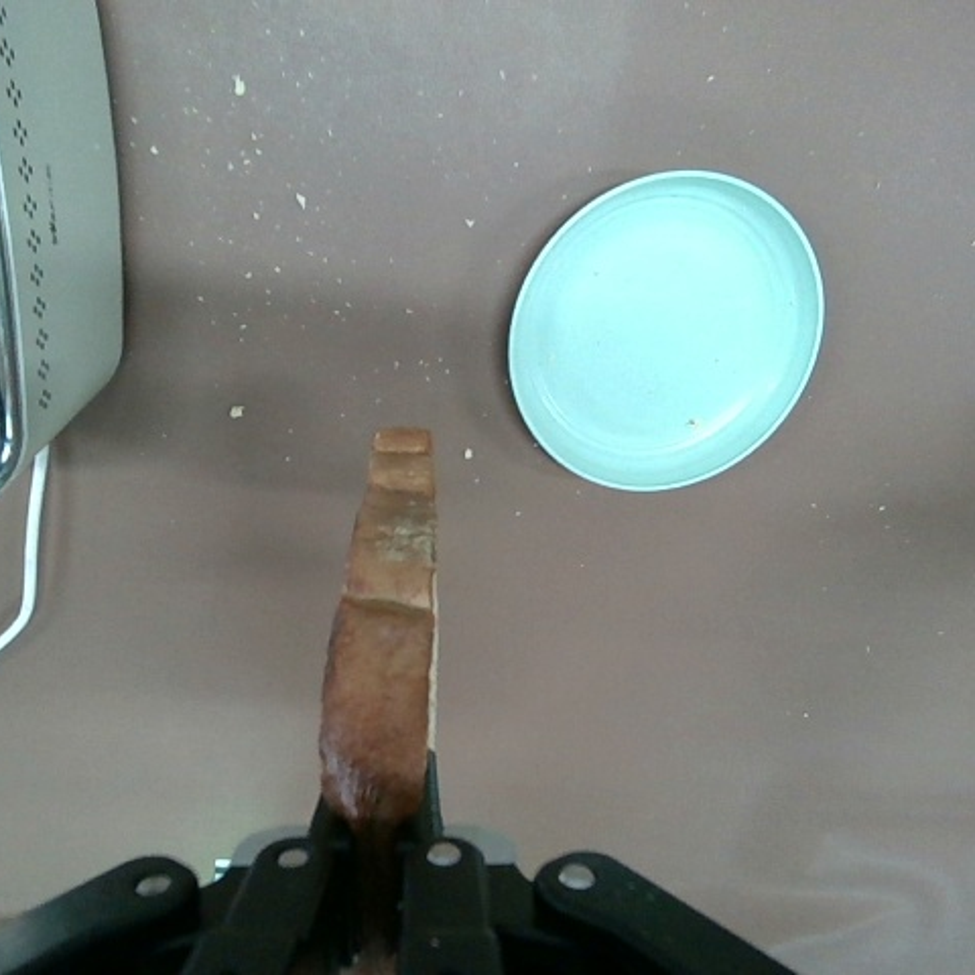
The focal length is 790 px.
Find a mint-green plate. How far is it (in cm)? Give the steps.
Position in the image: (667, 319)
Edge pixels: (546, 450), (784, 212)
Apparent size = √((784 − 546)² + (450 − 212)²) = 337 px
Real size ≈ 20.0 cm
Depth = focal length × real size / apparent size = 790 × 20.0 / 337 = 46.9 cm
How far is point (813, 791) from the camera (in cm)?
69.5
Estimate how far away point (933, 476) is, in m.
0.57
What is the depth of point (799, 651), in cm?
62.6
